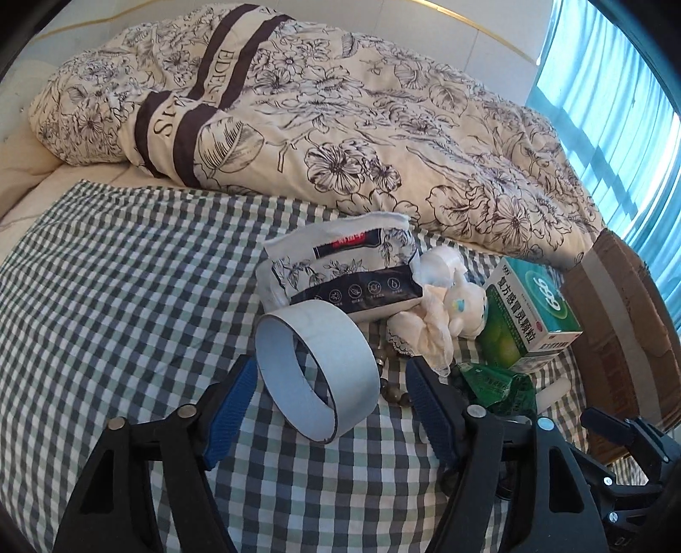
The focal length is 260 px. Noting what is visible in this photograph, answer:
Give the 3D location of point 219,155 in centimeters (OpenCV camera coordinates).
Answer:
(-13.2, -16.4, 26.4)

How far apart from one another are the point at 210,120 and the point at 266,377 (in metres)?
0.323

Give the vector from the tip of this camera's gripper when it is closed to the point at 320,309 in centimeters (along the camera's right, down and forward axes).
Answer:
(-0.4, -2.6, 0.2)

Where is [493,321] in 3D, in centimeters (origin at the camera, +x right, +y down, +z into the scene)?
(15.4, 2.8, 21.2)

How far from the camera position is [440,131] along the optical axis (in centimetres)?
36.8

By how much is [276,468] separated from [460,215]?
1.116ft

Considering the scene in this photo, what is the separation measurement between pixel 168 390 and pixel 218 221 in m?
0.192

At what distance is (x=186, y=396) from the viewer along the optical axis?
0.494 ft

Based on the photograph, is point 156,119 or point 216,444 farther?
point 156,119

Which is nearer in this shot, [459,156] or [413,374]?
[413,374]

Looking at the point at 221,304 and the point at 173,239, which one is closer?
the point at 221,304

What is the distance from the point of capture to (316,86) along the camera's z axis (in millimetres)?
407

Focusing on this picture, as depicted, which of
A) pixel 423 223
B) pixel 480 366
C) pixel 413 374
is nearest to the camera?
pixel 413 374

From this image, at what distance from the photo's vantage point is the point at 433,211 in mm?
301

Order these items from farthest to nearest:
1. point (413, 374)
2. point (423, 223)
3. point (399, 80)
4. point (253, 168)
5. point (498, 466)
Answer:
1. point (399, 80)
2. point (423, 223)
3. point (253, 168)
4. point (413, 374)
5. point (498, 466)

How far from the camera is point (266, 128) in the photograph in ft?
0.931

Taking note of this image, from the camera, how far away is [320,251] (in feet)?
0.588

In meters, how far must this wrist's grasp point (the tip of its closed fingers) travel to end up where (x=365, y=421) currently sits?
0.069

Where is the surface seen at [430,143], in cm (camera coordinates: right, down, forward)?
(14.8, -21.7, 31.9)

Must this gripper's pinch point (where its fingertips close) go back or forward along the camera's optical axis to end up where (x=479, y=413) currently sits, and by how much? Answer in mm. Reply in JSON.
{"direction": "back", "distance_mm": 63}

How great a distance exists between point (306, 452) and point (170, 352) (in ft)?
0.402

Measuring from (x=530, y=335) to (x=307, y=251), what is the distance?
0.190 m

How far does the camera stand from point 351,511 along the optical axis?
0.395ft

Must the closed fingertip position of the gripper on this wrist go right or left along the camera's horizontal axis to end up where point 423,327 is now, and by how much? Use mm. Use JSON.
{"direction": "right", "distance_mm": 70}

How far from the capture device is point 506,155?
402mm

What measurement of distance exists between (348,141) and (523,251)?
1.022 feet

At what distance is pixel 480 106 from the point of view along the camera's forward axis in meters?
0.407
